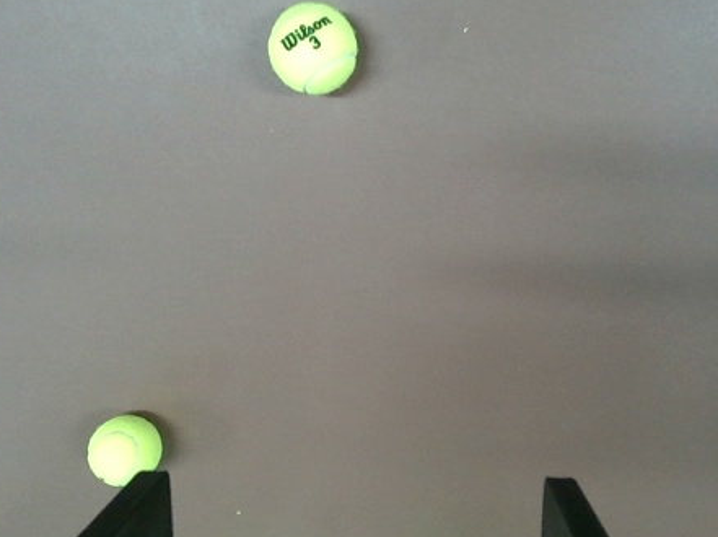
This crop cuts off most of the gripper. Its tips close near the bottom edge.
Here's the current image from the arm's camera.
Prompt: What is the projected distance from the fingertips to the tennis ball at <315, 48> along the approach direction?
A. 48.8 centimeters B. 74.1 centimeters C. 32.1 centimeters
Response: C.

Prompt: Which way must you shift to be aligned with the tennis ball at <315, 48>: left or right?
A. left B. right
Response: A.

